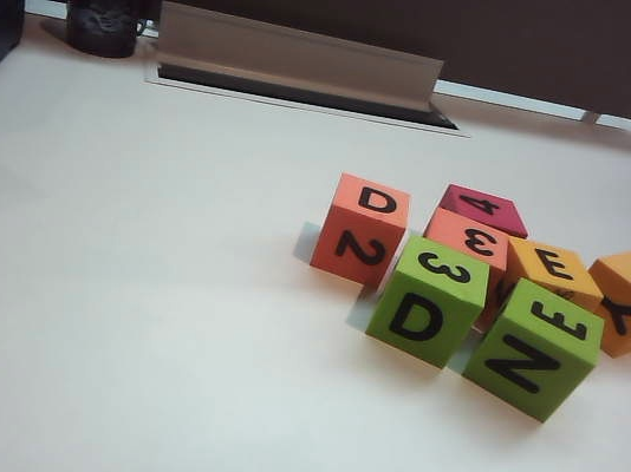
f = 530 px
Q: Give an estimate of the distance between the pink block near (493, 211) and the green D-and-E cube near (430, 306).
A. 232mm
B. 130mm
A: B
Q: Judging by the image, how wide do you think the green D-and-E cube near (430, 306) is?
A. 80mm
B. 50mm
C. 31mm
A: B
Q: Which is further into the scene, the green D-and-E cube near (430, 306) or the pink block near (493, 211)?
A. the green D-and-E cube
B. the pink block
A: B
